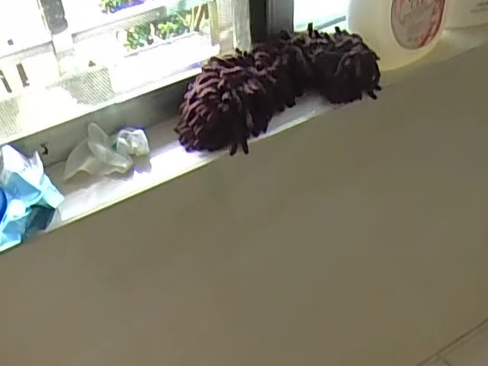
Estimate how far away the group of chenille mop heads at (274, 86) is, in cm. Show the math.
Edge pixels: (174, 130), (369, 47)
Actual span ≈ 26.4 cm
Apparent span = √((369 - 174)² + (130 - 47)²) = 212 px
Focal length ≈ 520 px
Distance from the camera = focal length × actual span / apparent span = 520 × 26.4 / 212 = 64.8 cm
